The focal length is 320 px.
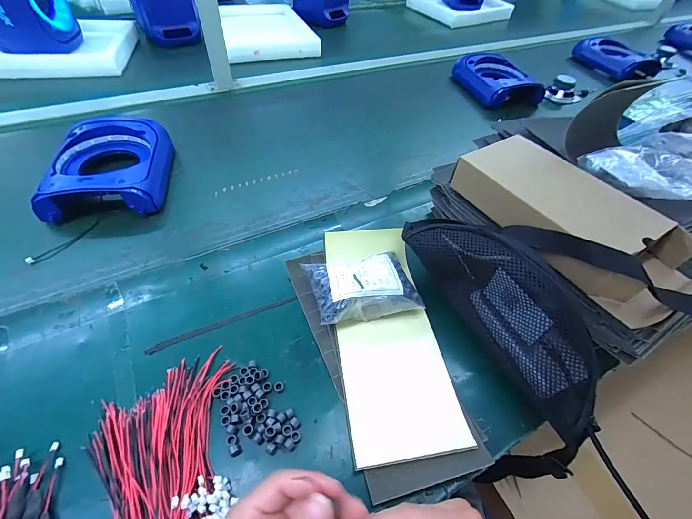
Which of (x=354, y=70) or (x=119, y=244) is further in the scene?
(x=354, y=70)

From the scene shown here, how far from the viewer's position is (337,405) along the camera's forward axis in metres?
0.35

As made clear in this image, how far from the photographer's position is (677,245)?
1.239ft

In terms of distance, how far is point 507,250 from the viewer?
34.7 cm

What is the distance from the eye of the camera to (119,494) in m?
0.29

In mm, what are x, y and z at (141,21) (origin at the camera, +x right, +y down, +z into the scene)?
(-549, -640, 859)

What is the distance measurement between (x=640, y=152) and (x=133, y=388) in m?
0.70

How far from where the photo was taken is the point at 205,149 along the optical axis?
665mm

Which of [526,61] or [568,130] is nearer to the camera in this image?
[568,130]

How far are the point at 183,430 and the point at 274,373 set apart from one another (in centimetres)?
10.1

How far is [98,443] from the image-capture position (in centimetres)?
31.3

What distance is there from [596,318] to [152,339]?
52.8 cm

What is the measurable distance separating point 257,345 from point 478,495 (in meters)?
0.38

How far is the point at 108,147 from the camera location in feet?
1.85

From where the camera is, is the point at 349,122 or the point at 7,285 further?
the point at 349,122

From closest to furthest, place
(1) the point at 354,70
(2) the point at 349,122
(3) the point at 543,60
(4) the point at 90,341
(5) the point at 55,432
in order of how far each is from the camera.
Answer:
1. (5) the point at 55,432
2. (4) the point at 90,341
3. (2) the point at 349,122
4. (1) the point at 354,70
5. (3) the point at 543,60

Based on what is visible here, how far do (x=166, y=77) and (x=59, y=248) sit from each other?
0.78m

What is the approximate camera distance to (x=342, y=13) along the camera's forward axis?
1.05 meters

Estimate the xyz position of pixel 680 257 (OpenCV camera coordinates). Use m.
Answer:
(0.395, -0.002, 0.378)

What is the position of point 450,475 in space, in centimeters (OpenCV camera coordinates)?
(10.0, 20.7, 30.8)

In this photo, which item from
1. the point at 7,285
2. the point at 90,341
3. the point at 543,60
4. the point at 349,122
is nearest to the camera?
the point at 90,341

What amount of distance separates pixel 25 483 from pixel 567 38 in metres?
1.54

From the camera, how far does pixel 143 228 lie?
19.92 inches
